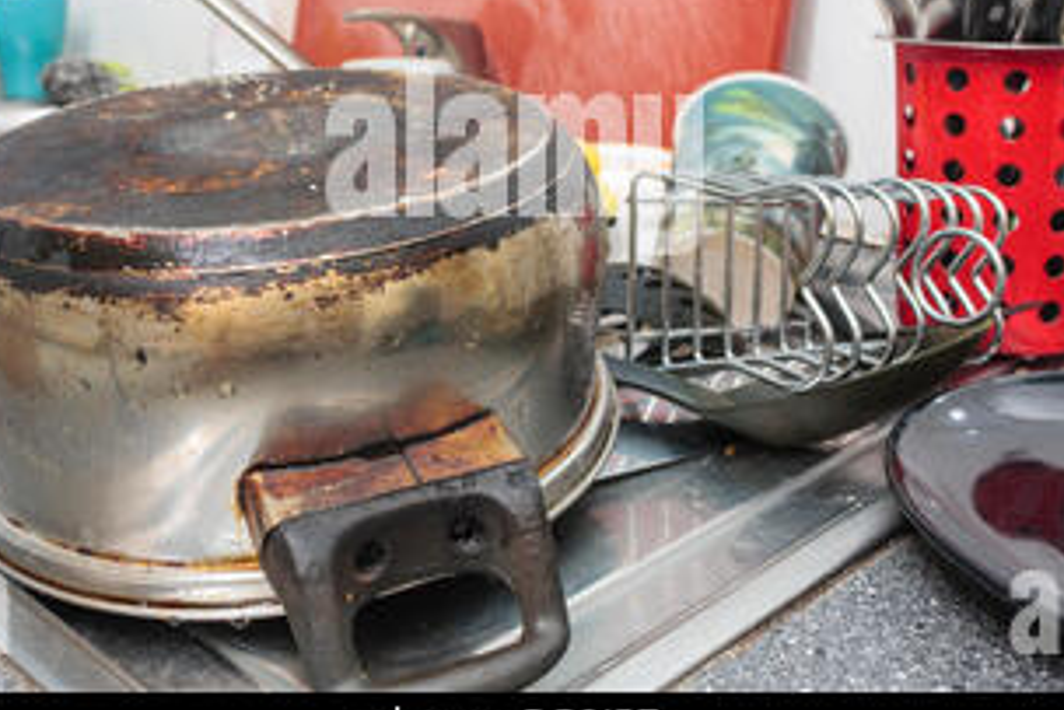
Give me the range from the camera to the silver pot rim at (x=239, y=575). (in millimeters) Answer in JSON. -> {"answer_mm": 507}
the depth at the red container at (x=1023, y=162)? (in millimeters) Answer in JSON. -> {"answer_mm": 740}
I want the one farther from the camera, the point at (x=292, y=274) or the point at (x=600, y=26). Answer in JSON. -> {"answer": "point at (x=600, y=26)"}
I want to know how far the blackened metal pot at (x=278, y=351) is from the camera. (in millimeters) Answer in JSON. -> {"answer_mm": 496}
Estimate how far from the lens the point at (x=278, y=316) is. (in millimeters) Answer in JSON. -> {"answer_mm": 495}
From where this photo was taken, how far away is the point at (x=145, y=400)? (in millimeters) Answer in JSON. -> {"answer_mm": 500}
